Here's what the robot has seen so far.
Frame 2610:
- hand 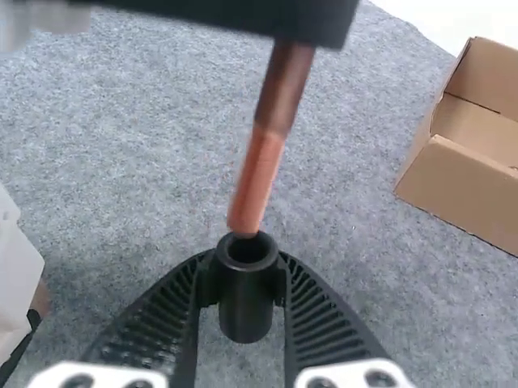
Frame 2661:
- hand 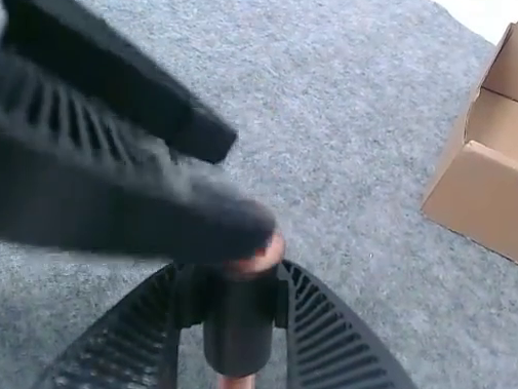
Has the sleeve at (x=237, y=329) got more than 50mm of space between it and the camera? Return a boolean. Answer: True
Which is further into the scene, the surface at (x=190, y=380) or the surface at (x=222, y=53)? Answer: The surface at (x=222, y=53) is the more distant one.
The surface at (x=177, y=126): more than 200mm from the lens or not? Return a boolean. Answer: False
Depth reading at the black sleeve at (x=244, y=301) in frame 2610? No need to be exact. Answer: That's 117mm.
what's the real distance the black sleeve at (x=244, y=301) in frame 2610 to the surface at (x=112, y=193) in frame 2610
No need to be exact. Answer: Estimated: 185mm.
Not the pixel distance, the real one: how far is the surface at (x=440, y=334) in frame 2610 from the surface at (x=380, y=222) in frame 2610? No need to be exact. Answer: Looks like 88mm.
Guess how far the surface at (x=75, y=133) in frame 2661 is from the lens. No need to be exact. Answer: Estimated at 78mm.
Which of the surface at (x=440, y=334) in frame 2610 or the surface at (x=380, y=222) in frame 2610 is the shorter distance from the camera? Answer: Should be the surface at (x=440, y=334) in frame 2610.
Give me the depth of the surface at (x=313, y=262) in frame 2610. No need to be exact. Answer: The depth is 258mm.
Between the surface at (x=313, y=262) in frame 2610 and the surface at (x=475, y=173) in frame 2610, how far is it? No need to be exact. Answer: I'd say 129mm.
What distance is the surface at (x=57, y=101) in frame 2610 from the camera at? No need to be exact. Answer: About 314mm from the camera.
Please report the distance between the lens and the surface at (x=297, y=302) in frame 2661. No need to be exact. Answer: I'd estimate 108mm.
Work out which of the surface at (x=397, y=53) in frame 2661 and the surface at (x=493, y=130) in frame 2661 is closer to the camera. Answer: It's the surface at (x=493, y=130) in frame 2661.
